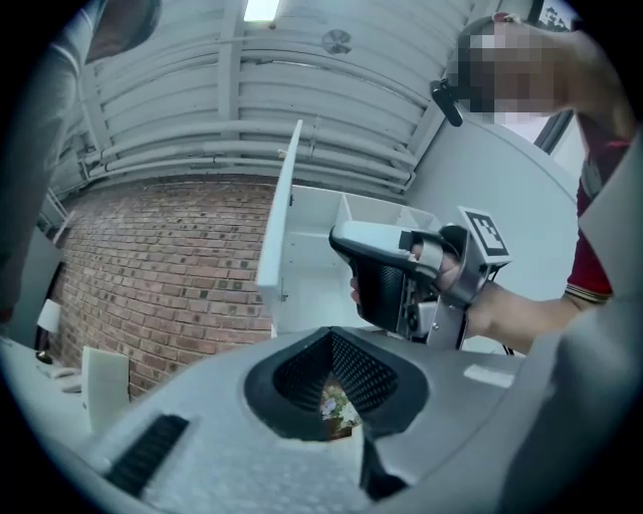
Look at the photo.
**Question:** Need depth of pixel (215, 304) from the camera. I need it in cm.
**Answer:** 61.0 centimetres

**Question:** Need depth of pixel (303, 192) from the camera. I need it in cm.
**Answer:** 72.8 centimetres

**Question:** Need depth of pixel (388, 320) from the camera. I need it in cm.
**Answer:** 14.5 centimetres

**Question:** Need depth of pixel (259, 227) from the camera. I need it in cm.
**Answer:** 92.5 centimetres

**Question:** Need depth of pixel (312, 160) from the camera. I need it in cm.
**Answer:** 118.5 centimetres

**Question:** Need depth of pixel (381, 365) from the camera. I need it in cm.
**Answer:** 5.9 centimetres

